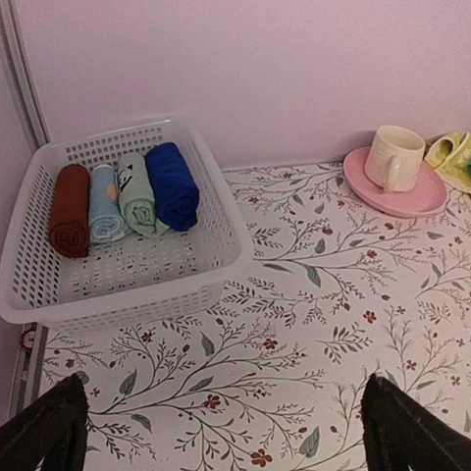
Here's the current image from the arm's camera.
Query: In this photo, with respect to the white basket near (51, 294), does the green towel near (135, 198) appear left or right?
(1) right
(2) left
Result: 1
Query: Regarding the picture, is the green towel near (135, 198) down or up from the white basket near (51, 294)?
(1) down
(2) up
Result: 2
